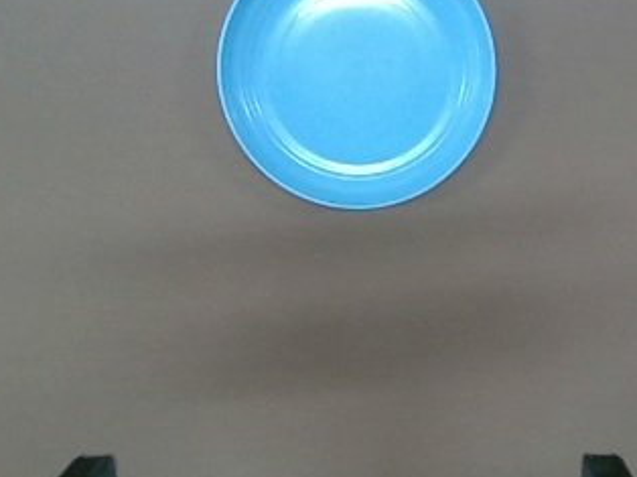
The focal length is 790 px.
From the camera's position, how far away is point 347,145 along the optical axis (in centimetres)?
58.1

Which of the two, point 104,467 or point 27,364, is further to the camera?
point 27,364

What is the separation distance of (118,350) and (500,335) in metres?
0.30

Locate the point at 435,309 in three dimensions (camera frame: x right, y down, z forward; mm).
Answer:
(92, 55, 617)

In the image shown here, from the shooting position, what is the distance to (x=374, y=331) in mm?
625

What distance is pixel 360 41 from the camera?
0.56 metres

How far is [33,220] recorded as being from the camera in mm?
616

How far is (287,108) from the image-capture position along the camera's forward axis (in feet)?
1.89

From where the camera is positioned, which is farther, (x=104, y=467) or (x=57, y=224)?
(x=57, y=224)

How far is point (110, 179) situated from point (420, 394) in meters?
0.29

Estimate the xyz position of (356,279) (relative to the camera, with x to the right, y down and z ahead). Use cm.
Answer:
(3.0, 3.1, 61.4)

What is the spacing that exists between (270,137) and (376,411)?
0.24 metres

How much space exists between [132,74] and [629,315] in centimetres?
42.4

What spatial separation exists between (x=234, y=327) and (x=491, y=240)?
211 millimetres

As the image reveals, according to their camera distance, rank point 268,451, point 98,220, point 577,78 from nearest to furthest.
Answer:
point 577,78 < point 98,220 < point 268,451

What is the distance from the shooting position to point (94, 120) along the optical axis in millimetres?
593

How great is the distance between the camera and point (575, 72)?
56.5 centimetres

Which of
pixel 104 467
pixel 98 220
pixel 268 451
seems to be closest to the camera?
pixel 104 467

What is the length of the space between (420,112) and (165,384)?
0.962 ft

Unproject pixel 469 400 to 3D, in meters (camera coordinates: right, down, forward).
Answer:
(0.122, 0.130, 0.635)

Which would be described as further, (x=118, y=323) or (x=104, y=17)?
(x=118, y=323)

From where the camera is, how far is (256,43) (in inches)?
22.13

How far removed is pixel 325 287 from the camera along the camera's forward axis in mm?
618
